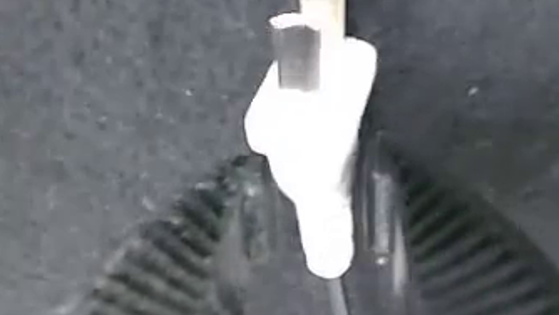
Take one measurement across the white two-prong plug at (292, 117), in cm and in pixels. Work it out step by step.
Physical size: about 1.7 cm
Opposite edges: (247, 112), (360, 125)
Apparent size = sqrt((360 - 247)^2 + (125 - 112)^2) = 114 px
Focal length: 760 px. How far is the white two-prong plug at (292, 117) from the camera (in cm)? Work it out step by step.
Depth = focal length * physical size / apparent size = 760 * 1.7 / 114 = 11.3 cm
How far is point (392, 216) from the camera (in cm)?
11.0
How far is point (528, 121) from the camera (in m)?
0.117
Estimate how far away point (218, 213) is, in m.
0.108
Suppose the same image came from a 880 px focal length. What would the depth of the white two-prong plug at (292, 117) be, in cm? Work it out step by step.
Depth = focal length * physical size / apparent size = 880 * 1.7 / 114 = 13.1 cm
